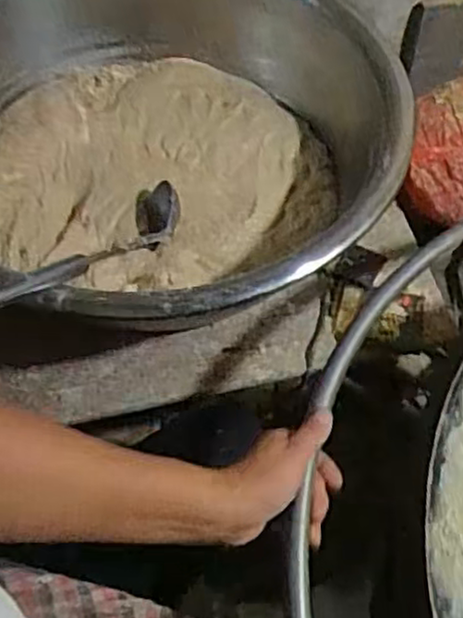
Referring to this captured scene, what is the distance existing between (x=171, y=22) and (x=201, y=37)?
4.9 centimetres

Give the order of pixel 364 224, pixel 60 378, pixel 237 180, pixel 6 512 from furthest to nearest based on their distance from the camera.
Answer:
pixel 237 180
pixel 60 378
pixel 364 224
pixel 6 512

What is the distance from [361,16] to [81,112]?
0.40m

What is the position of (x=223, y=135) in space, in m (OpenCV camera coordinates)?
(-0.011, -0.242, 0.965)

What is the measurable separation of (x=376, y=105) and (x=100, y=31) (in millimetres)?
424

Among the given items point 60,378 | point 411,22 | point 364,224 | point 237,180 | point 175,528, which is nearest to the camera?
point 175,528

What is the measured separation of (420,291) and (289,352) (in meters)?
0.19

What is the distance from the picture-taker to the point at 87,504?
46.9cm

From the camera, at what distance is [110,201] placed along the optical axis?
0.92 meters

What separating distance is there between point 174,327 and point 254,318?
0.10 metres

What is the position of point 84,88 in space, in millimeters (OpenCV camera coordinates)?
(-210, -318, 1007)

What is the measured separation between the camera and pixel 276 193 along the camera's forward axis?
913 millimetres

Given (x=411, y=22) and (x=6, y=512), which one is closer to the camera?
(x=6, y=512)

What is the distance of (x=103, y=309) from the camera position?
2.144 ft

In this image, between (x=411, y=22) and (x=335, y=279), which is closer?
(x=335, y=279)

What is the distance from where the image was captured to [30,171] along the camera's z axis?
93.0cm

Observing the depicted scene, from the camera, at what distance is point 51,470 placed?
1.491ft

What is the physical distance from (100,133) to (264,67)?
0.870 feet

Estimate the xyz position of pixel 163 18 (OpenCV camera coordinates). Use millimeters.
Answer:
(-101, -430, 1023)

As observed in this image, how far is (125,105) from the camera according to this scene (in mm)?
983

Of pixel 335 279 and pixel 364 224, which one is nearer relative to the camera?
pixel 364 224

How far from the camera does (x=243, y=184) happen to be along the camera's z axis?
36.04 inches

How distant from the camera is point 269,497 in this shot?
506 mm
